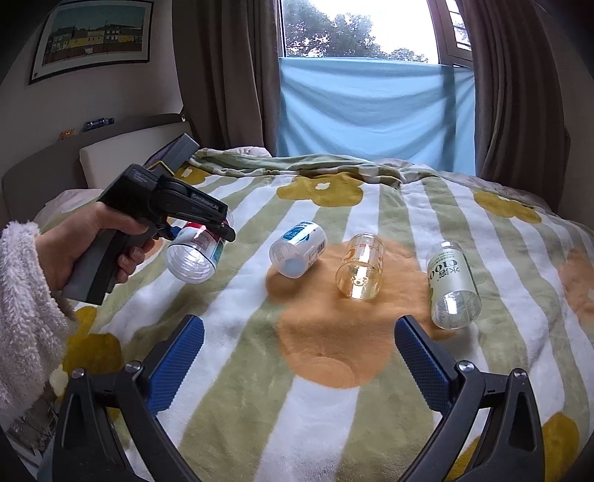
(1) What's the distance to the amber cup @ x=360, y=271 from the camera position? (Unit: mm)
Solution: 294 mm
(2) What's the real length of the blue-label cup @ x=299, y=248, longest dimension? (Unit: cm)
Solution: 9.2 cm
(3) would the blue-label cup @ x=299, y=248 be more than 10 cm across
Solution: No
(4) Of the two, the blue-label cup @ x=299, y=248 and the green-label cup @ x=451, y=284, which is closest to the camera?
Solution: The green-label cup
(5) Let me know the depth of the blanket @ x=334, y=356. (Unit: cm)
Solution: 21.8 cm
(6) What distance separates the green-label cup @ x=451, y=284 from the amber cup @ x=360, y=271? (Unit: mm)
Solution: 123 mm
